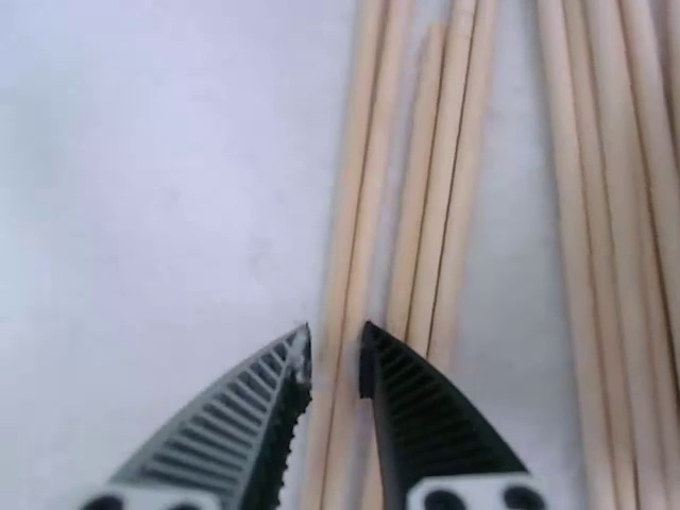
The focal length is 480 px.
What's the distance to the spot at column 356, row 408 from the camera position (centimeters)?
roughly 14.4 centimeters
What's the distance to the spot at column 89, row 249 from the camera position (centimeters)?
roughly 16.2 centimeters
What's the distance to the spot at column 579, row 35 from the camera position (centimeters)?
roughly 12.6 centimeters
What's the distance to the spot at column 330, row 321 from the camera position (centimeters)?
roughly 14.5 centimeters
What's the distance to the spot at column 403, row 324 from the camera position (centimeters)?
roughly 14.1 centimeters
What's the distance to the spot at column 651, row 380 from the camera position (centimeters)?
roughly 12.4 centimeters
